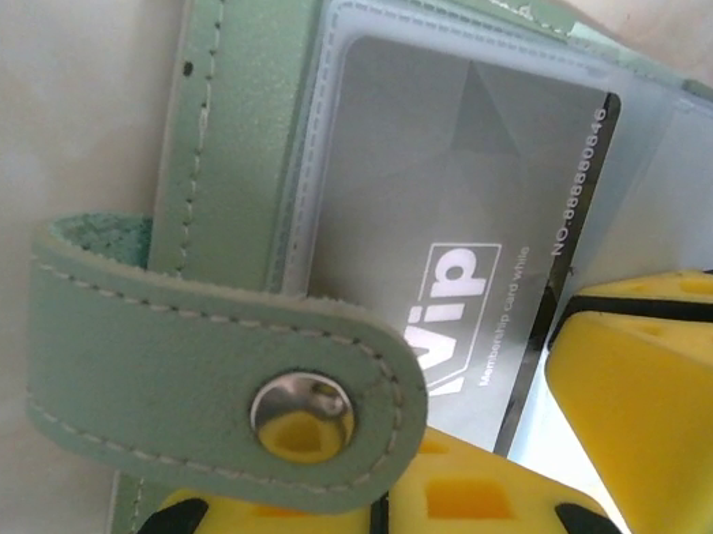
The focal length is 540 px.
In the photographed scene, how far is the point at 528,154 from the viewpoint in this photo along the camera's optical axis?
0.09 meters

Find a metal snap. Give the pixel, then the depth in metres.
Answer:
(301, 410), 0.051 metres

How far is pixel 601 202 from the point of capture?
101 millimetres

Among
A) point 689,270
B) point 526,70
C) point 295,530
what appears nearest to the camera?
point 295,530

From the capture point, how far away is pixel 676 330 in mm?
86

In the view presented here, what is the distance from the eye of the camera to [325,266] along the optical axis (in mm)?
78

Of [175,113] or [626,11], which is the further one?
[626,11]

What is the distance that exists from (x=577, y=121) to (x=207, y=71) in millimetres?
61

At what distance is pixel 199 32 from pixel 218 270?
29 millimetres

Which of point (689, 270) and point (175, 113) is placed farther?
point (689, 270)

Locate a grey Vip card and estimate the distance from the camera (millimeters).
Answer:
[495, 191], 86 millimeters

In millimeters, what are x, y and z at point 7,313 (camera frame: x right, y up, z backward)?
(-43, -6, -67)

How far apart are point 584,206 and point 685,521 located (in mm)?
53

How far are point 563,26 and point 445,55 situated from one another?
0.02 meters

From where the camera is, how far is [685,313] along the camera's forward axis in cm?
9.9

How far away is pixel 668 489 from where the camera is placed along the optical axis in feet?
0.25

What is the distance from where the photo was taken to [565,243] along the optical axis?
3.92 inches

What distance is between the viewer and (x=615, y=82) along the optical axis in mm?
91

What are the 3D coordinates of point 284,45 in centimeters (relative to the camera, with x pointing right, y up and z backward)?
(-0.9, 2.7, -6.5)
